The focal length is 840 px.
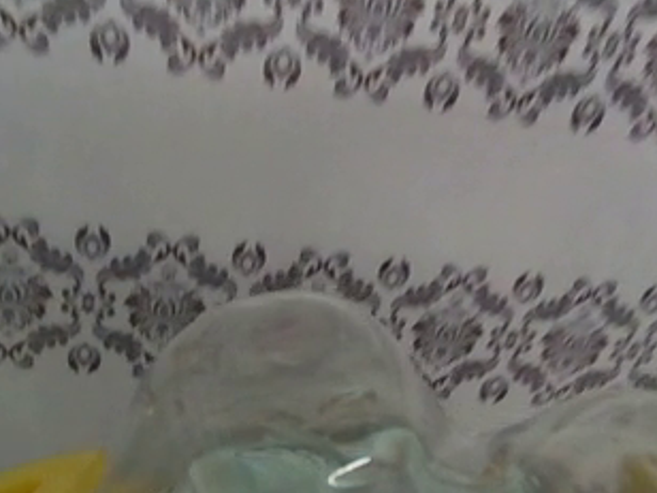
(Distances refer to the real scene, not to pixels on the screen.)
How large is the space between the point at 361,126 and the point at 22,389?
0.179 metres

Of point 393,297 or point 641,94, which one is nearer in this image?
point 641,94

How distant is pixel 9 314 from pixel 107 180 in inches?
2.82

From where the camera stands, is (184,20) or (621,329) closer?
(184,20)

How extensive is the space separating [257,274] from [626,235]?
15.5 centimetres

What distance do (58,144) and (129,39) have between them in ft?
0.155

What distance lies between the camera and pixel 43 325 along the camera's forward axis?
341 millimetres

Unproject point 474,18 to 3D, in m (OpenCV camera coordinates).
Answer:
(0.052, -0.082, 0.295)

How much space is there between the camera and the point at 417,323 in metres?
0.359

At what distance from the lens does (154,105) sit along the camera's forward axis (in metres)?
0.299

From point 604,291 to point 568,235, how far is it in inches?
1.39

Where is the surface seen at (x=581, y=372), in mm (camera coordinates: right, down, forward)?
(116, 57, 384)

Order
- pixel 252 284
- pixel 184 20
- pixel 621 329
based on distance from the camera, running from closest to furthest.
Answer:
pixel 184 20 → pixel 252 284 → pixel 621 329

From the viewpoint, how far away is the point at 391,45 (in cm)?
29.7

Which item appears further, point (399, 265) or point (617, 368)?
point (617, 368)

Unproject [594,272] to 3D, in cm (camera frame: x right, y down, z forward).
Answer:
(11.4, 1.1, 35.6)

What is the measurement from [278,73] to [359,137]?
0.130 feet

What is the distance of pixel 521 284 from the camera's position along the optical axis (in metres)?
0.356

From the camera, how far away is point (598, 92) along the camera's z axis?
1.032 feet

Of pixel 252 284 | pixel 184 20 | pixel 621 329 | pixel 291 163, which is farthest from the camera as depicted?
pixel 621 329

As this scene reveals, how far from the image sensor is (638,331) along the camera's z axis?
37.6cm

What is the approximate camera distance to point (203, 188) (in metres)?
0.318

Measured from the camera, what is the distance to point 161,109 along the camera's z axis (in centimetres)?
30.1
